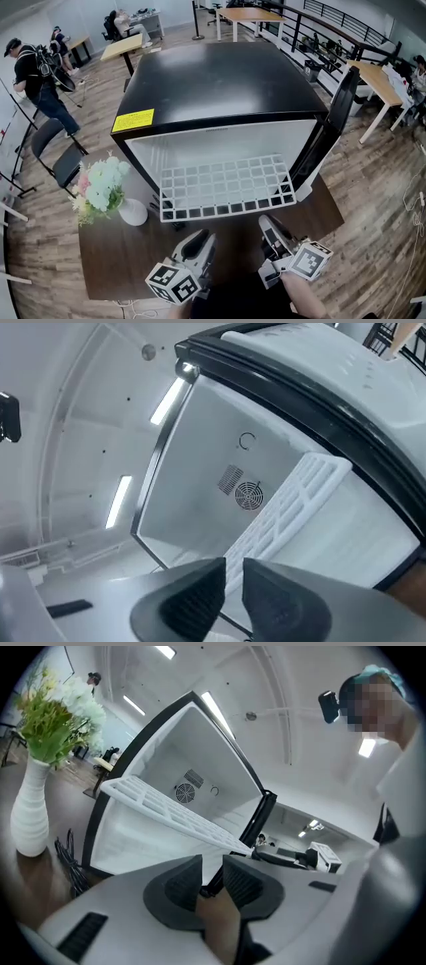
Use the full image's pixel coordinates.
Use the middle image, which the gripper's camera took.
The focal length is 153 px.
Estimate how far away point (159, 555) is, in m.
0.330
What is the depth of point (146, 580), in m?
0.066
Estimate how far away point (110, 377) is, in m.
1.644
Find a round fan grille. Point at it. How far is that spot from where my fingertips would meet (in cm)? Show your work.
Where the fingertips would meet: at (224, 557), depth ≈ 10.7 cm
Round fan grille: at (250, 495), depth ≈ 43.2 cm
Forward = object depth - fingertip depth = 43.2 - 10.7 = 32.5 cm
Right of the fingertips ≈ 5.4 cm
Down from the fingertips ≈ -2.2 cm
Distance = √(forward² + right² + down²) = √(32.5² + 5.4² + (-2.2)²) = 33.0 cm
